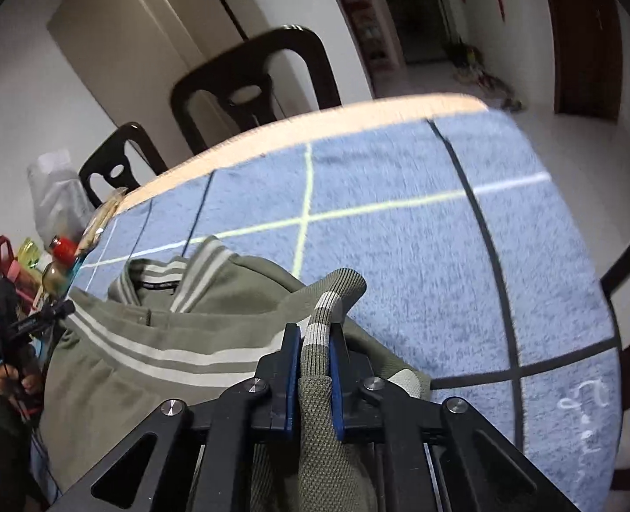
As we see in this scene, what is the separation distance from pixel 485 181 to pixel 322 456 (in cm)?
23.5

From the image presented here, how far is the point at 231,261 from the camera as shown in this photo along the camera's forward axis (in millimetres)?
241

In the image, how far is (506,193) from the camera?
0.182m

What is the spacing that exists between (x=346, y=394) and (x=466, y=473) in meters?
0.045

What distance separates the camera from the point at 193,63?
0.715m

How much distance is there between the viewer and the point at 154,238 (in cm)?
37.7

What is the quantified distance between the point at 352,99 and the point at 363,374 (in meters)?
1.960

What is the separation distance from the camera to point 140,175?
0.737 metres

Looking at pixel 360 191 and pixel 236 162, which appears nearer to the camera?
pixel 360 191

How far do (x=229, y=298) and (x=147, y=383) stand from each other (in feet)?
0.350

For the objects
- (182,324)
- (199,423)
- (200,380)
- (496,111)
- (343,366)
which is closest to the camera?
(199,423)

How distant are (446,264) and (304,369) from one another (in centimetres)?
13.5

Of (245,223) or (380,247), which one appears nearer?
(380,247)

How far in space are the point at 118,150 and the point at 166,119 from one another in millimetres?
356

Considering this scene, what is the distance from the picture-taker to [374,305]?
0.188m

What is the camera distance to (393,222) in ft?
0.736

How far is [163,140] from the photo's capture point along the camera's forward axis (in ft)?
3.269

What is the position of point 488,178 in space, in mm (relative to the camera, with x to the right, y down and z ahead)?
(154, -70, 198)

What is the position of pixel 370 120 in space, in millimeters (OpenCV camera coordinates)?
(77, -189, 339)

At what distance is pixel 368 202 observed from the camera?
0.815 feet

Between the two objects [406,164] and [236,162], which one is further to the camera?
[236,162]

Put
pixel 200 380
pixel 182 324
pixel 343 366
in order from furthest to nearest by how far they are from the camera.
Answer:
pixel 182 324
pixel 200 380
pixel 343 366

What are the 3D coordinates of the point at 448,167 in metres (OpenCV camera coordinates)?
(0.129, -0.086, 0.228)
